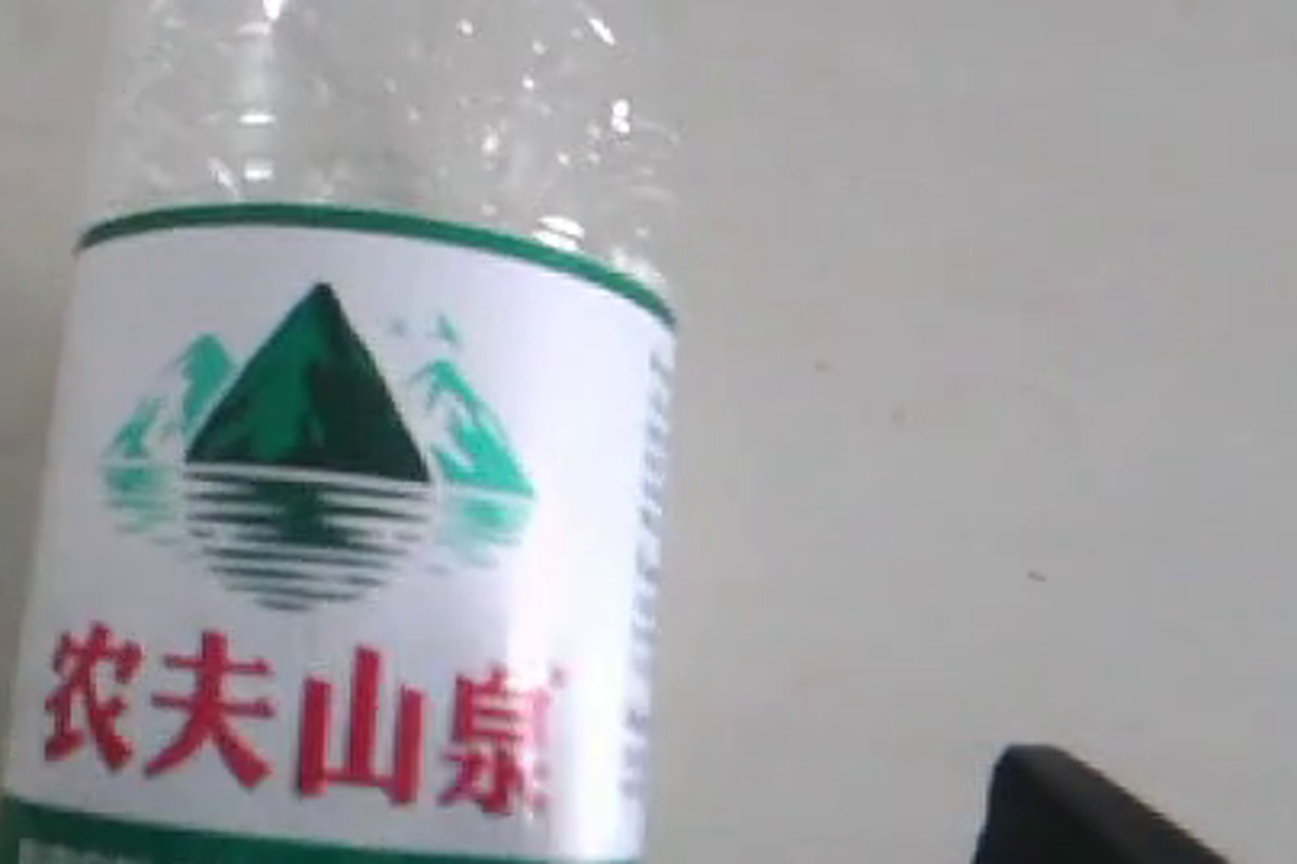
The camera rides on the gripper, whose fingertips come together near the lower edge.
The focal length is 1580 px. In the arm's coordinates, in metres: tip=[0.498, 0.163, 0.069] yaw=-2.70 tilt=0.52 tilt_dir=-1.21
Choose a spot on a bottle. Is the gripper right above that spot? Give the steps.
Bottle: at (325, 762)
Going straight down, the gripper lands at: (463, 848)
Offset right in the image: about -0.011 m
Offset up in the image: about 0.006 m
Image right, in the arm's axes = (cos(yaw), sin(yaw)) = (cos(-2.70), sin(-2.70)) = (-0.904, -0.427)
Image up, in the arm's axes = (-sin(yaw), cos(yaw)) = (0.427, -0.904)
Move = offset right * image right + offset up * image up = -0.011 * (-0.904, -0.427) + 0.006 * (0.427, -0.904) = (0.013, -0.001) m
Target = tip + move = (0.498, 0.163) + (0.013, -0.001) = (0.511, 0.162) m
Length of the move = sqrt(0.013^2 + (-0.001)^2) = 0.013 m
Lined up (within 0.02 m)? 0.013 < 0.02, so yes
